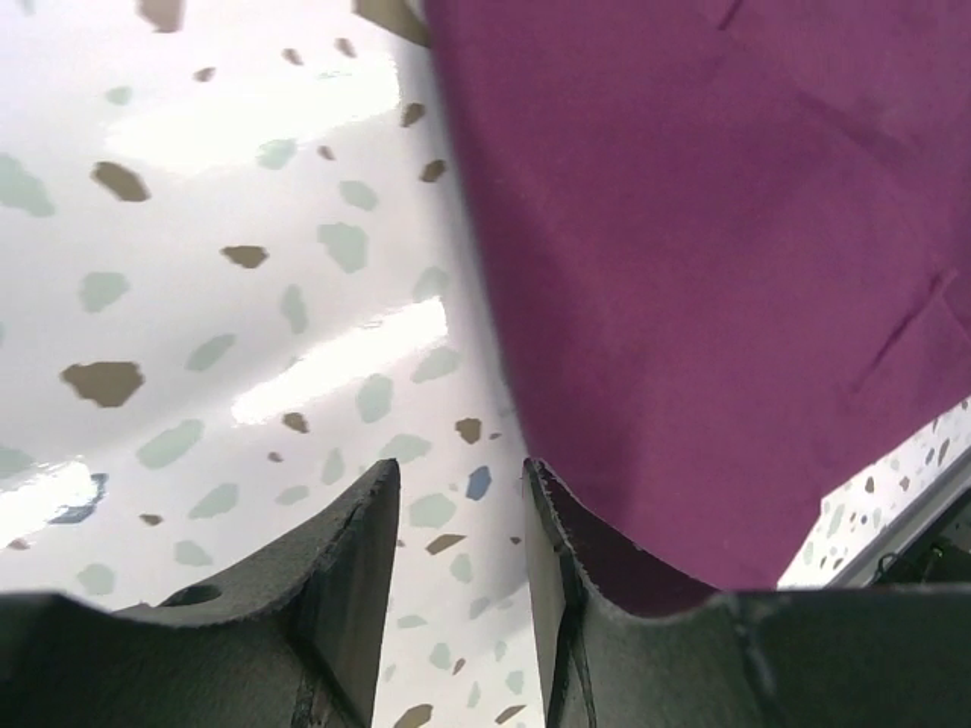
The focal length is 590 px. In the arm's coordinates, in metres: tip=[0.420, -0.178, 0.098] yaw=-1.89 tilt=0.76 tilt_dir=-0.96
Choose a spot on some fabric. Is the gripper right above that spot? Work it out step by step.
Fabric: at (719, 216)
Going straight down, the gripper lands at: (358, 385)
Error right in the picture ≈ 0.131 m
Error up in the picture ≈ 0.061 m
Picture right, in the arm's axes = (cos(yaw), sin(yaw)) = (cos(-1.89), sin(-1.89)) = (-0.314, -0.949)
Picture up, in the arm's axes = (-sin(yaw), cos(yaw)) = (0.949, -0.314)
Move = error right * picture right + error up * picture up = 0.131 * (-0.314, -0.949) + 0.061 * (0.949, -0.314) = (0.017, -0.143) m
Target = tip + move = (0.420, -0.178) + (0.017, -0.143) = (0.437, -0.321) m
Length of the move = sqrt(0.017^2 + (-0.143)^2) = 0.144 m
Lined up (within 0.02 m)? 0.144 >= 0.02, so no
